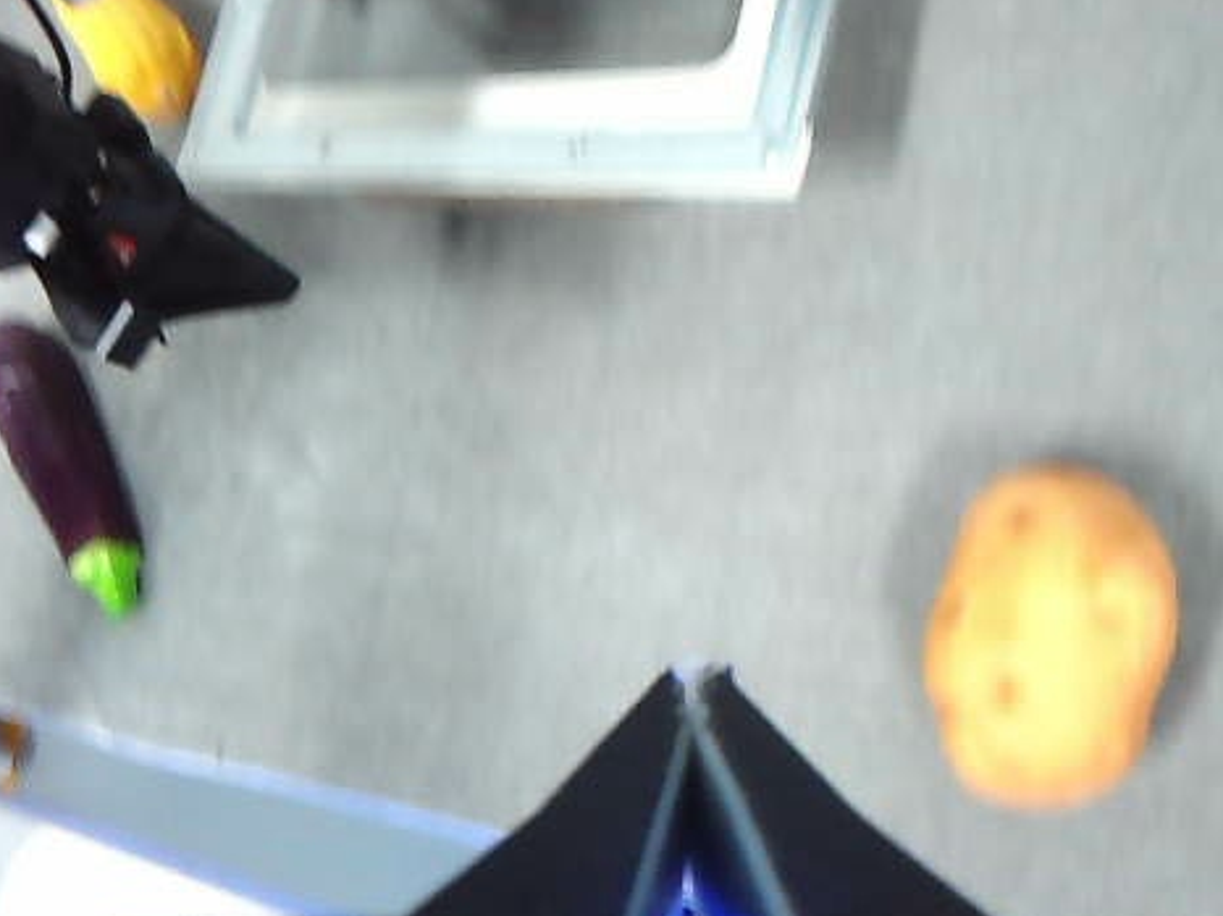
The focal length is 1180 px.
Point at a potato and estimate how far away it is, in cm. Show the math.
Position in the image: (1056, 628)
Endpoints: (998, 802), (1103, 475)
Size in pixels = √((1103 - 998)² + (802 - 475)²) = 343 px
Real size ≈ 9.6 cm
Depth = focal length × real size / size in pixels = 1180 × 9.6 / 343 = 33.0 cm
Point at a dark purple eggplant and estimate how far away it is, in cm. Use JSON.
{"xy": [59, 463], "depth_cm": 53.8}
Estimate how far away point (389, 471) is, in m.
0.49
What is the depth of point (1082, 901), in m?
0.35
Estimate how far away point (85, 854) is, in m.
0.54
